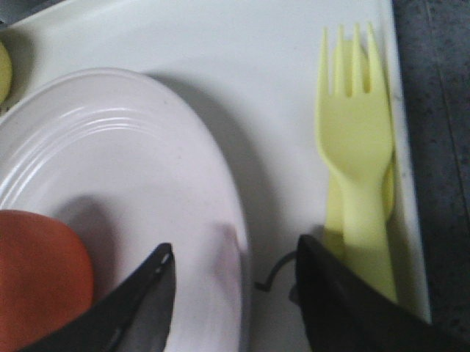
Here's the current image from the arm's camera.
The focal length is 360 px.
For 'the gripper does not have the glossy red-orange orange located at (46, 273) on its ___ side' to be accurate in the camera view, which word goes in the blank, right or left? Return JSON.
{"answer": "right"}

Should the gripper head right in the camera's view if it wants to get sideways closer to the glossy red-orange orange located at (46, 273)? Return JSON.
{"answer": "no"}

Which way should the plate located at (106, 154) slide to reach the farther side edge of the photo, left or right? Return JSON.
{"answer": "right"}

